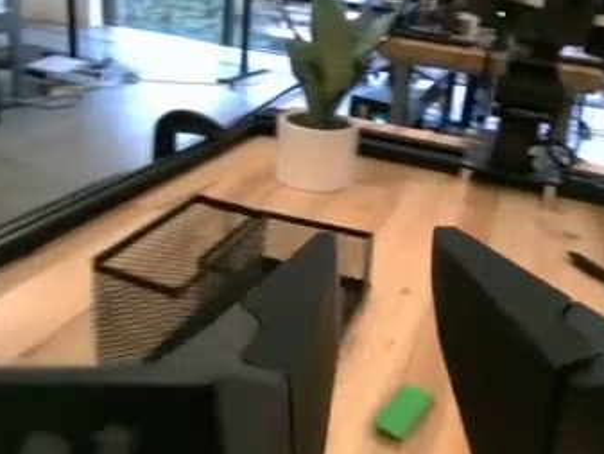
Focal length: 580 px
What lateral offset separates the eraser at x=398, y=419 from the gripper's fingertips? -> 2.6 centimetres right.
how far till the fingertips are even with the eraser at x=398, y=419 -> 17.5 centimetres.
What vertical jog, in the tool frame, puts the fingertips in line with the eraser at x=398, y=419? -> 21.0 centimetres down.
